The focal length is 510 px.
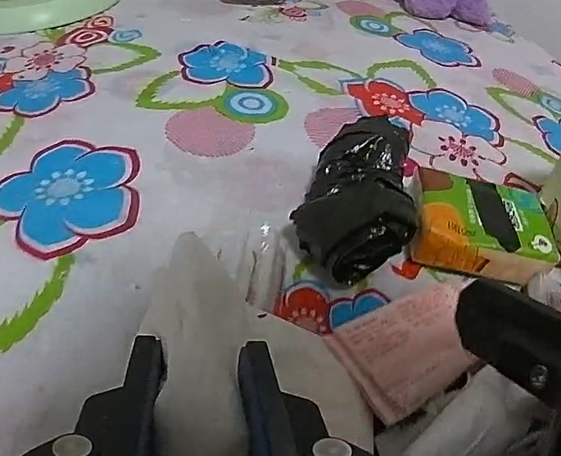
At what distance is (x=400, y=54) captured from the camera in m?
0.424

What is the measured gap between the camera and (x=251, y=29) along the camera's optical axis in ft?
1.414

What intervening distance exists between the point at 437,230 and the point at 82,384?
159mm

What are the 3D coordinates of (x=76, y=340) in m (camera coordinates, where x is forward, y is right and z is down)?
(0.180, -0.078, 0.044)

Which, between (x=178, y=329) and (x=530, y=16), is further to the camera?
(x=530, y=16)

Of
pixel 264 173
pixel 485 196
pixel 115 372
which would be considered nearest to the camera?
pixel 115 372

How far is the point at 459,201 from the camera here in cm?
23.2

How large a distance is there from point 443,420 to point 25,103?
310 millimetres

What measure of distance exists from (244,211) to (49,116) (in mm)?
152

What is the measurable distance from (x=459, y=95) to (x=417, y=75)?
0.039 m

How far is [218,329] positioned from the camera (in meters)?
0.129

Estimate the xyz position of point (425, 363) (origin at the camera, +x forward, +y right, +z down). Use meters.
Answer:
(0.182, 0.056, 0.051)

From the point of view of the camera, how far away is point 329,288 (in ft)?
0.710

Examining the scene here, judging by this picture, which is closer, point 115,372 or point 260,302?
point 115,372

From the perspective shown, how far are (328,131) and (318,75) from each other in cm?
8.1

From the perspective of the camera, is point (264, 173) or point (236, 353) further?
point (264, 173)

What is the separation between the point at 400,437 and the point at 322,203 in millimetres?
101

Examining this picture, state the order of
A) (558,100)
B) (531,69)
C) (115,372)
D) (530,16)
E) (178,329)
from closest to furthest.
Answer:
(178,329) → (115,372) → (558,100) → (531,69) → (530,16)

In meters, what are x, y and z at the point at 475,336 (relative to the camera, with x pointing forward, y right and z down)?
(0.118, 0.050, 0.027)

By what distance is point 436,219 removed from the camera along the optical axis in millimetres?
220

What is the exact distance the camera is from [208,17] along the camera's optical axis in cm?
44.6

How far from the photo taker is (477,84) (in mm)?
400

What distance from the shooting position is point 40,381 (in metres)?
0.164
